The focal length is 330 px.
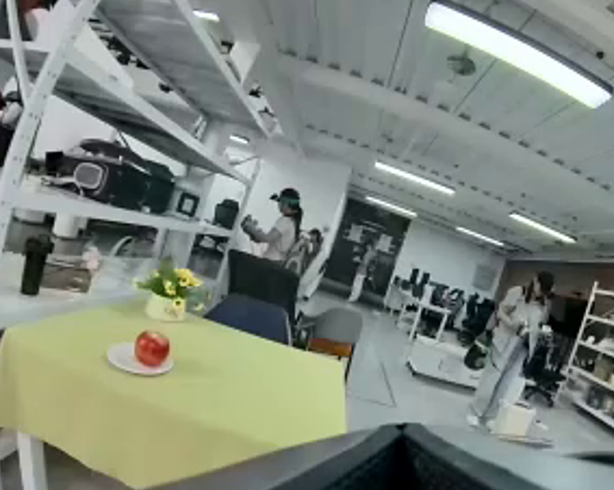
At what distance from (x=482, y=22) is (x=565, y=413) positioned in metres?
4.48

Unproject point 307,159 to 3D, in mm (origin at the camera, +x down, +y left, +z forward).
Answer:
(-1535, 27, 5889)

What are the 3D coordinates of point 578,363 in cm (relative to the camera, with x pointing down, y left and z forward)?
(173.5, -388.2, 354.7)

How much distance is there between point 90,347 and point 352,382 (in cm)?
267.3

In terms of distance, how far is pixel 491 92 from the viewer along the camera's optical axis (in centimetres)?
241.8

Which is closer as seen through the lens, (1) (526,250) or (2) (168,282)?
(2) (168,282)

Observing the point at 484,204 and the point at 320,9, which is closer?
the point at 320,9

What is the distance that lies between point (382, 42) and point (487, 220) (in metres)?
3.31

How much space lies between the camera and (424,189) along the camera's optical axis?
4802 millimetres

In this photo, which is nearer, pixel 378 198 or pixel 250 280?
pixel 250 280

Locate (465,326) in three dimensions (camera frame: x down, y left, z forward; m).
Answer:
(1.198, -2.283, 4.313)

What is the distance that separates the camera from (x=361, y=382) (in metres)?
3.02

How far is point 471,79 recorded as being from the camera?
2.39 meters

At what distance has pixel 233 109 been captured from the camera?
231.7 centimetres

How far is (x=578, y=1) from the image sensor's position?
1.11m

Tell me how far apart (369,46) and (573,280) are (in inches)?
189.43

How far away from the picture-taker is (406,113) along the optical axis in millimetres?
3098

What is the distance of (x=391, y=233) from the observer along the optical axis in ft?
16.43

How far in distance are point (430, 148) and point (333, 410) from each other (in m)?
4.04

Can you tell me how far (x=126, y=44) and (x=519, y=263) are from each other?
5530 mm

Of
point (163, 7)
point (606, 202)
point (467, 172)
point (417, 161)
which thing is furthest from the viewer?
point (417, 161)

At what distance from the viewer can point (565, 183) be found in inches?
113.24

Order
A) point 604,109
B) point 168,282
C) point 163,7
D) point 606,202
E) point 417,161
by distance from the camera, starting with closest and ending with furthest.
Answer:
point 168,282, point 163,7, point 604,109, point 606,202, point 417,161
